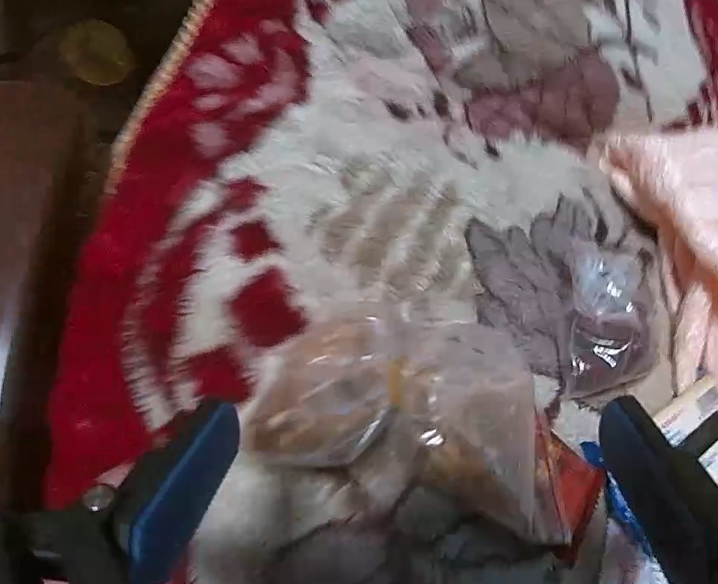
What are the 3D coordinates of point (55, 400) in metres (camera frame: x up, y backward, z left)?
(-0.046, -0.158, 0.128)

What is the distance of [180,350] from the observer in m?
0.169

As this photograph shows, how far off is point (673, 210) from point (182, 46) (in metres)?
0.332

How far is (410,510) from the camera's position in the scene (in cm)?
16.4

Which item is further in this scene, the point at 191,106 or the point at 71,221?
the point at 191,106

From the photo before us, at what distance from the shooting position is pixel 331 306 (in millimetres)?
189

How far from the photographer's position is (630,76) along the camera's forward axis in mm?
273

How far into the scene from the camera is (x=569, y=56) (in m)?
0.267

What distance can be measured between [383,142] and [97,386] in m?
0.180

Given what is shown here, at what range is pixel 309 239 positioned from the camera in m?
0.200

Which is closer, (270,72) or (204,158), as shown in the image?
(204,158)

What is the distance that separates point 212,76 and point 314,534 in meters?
0.237

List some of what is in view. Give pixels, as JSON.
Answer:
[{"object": "clear plastic snack bags", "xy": [393, 415]}]

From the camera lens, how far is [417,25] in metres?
0.257

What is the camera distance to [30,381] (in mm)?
148

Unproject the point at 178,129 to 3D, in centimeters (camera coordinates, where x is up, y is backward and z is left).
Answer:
(8.1, -21.4, 9.5)

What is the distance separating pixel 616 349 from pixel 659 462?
0.140 m

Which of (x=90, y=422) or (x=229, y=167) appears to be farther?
(x=229, y=167)
